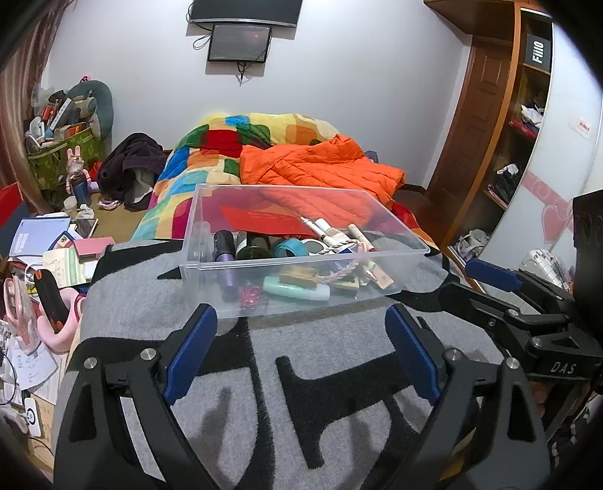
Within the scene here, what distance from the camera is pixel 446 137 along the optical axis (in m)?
1.909

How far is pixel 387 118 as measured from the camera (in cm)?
176.2

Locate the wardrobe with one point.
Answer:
[528, 113]

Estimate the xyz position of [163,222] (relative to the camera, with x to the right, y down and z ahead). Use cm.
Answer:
(-30.0, -4.6, 43.7)

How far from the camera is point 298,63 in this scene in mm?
1314

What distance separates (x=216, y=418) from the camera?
12.8 centimetres

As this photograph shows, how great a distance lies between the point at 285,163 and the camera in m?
0.621

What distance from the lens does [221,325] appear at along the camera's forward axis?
20.3 cm

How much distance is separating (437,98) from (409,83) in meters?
0.401

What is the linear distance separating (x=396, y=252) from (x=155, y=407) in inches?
9.14

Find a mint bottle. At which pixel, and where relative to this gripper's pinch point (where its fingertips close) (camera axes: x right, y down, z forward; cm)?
(296, 289), offset (-0.5, 0.8, 8.0)

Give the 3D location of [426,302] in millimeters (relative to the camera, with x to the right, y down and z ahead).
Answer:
(169, 81, 276)

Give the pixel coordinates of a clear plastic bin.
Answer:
(302, 264)

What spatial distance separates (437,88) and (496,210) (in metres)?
1.335

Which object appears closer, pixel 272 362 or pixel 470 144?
pixel 272 362

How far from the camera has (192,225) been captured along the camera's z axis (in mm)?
197

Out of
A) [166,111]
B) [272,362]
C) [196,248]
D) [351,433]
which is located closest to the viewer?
[351,433]

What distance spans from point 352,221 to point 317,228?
0.090 metres

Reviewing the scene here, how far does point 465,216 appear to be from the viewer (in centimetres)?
127.6

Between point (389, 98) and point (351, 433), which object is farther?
point (389, 98)

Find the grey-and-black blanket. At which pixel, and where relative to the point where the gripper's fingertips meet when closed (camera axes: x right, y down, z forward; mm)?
(264, 396), offset (-30, 87, 23)
